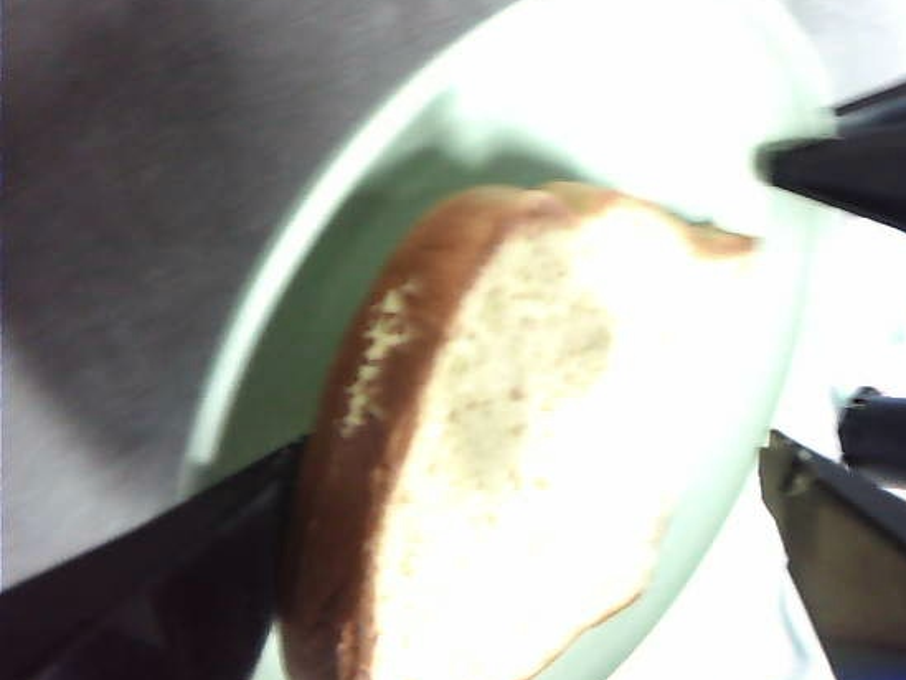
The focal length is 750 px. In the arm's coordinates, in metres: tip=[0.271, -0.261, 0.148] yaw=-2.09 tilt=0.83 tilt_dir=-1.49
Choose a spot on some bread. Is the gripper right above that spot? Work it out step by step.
Bread: at (497, 456)
Spot straight below the gripper: (539, 457)
Gap right in the image ≈ -0.015 m
Gap up in the image ≈ 0.003 m
Image right, in the arm's axes = (cos(yaw), sin(yaw)) = (cos(-2.09), sin(-2.09)) = (-0.496, -0.868)
Image up, in the arm's axes = (-sin(yaw), cos(yaw)) = (0.868, -0.496)
Move = gap right × image right + gap up × image up = -0.015 × (-0.496, -0.868) + 0.003 × (0.868, -0.496) = (0.010, 0.012) m
Goal = tip + move = (0.271, -0.261) + (0.010, 0.012) = (0.281, -0.249) m
Length of the move = √(0.010² + 0.012²) = 0.016 m
Lined up (within 0.02 m)? 0.016 < 0.02, so yes
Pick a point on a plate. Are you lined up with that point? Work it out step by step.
Plate: at (660, 91)
Spot straight below the gripper: (539, 457)
Gap right in the image ≈ 0.048 m
Gap up in the image ≈ 0.080 m
Image right, in the arm's axes = (cos(yaw), sin(yaw)) = (cos(-2.09), sin(-2.09)) = (-0.496, -0.868)
Image up, in the arm's axes = (-sin(yaw), cos(yaw)) = (0.868, -0.496)
Move = gap right × image right + gap up × image up = 0.048 × (-0.496, -0.868) + 0.080 × (0.868, -0.496) = (0.046, -0.081) m
Goal = tip + move = (0.271, -0.261) + (0.046, -0.081) = (0.317, -0.342) m
Length of the move = √(0.046² + (-0.081)²) = 0.093 m
Lined up (within 0.02 m)? 0.093 ≥ 0.02, so no
